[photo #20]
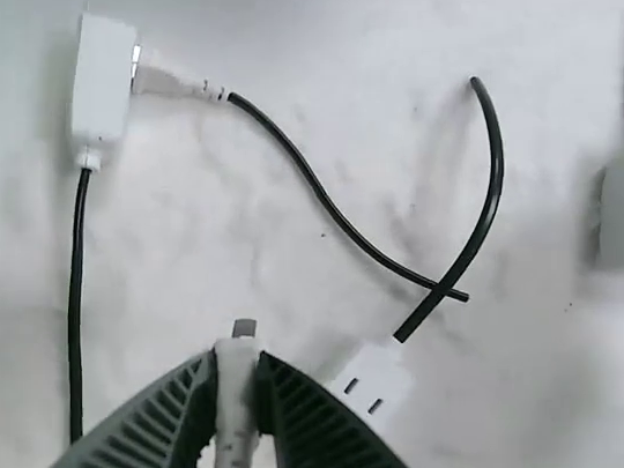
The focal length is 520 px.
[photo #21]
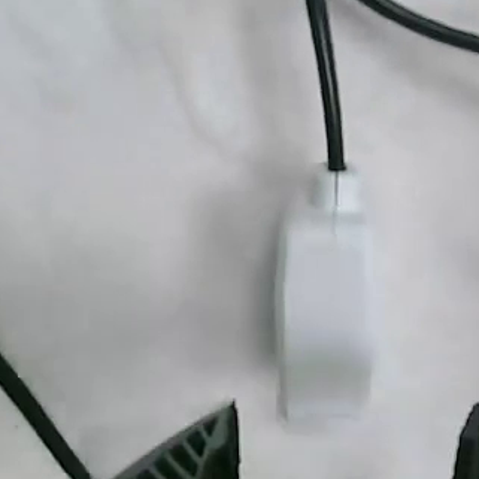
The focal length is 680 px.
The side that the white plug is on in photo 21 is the right.
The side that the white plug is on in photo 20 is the left.
